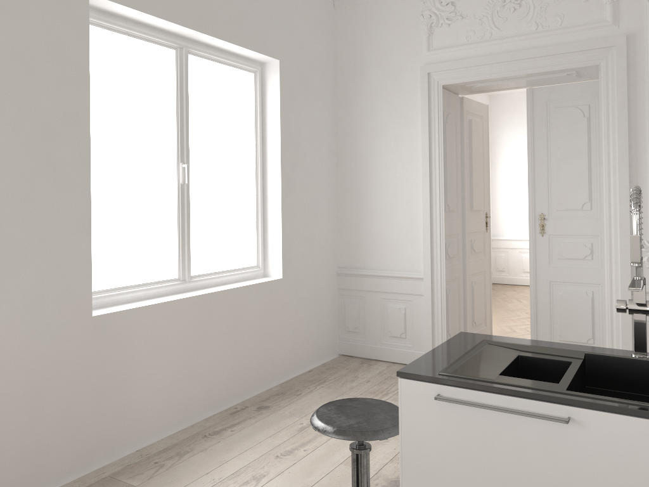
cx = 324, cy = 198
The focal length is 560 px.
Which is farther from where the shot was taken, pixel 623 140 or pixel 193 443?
pixel 623 140

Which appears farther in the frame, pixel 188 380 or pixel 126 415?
pixel 188 380

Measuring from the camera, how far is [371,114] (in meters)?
5.11

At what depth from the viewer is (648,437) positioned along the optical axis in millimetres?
1408

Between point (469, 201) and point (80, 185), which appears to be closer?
point (80, 185)

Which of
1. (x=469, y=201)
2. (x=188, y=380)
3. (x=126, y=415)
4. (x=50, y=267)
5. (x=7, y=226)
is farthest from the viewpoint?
(x=469, y=201)

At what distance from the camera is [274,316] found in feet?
14.6

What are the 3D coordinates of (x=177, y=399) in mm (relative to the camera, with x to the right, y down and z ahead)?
(-935, 1281, 3570)

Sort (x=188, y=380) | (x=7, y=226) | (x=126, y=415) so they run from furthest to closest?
(x=188, y=380), (x=126, y=415), (x=7, y=226)

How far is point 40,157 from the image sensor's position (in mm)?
2826

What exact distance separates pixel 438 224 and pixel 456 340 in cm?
265

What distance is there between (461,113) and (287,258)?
216cm

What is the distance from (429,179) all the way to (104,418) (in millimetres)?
3018

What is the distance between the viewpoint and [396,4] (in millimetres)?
4981

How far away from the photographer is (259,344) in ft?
14.0

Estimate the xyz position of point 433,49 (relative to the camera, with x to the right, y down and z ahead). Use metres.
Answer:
(0.93, -1.28, 4.79)

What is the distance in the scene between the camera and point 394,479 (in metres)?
2.88

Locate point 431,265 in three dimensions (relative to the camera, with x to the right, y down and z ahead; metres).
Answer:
(0.92, 0.57, 4.77)

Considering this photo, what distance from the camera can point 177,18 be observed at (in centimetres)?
363

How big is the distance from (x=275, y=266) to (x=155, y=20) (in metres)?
2.08

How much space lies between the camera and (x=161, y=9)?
3.51 metres

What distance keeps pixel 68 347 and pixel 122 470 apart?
0.73 metres

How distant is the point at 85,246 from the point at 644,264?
3681 millimetres
